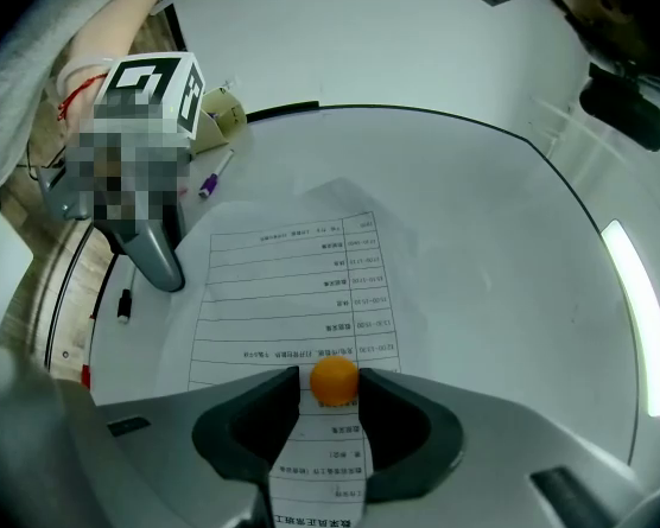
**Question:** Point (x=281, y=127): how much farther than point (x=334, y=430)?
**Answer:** That's about 21.9 centimeters.

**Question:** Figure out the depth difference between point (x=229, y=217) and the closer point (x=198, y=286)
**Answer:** 4.0 centimeters more distance.

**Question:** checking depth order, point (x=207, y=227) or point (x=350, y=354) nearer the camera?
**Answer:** Point (x=350, y=354), it seems.

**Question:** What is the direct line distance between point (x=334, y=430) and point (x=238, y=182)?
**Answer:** Estimated: 27.6 centimeters.

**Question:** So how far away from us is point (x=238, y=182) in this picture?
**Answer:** That's 21.4 centimeters.

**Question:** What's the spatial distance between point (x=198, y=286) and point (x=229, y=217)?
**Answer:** They're about 8.1 centimeters apart.

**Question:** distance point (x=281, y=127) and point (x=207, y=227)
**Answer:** Estimated: 26.0 centimeters.

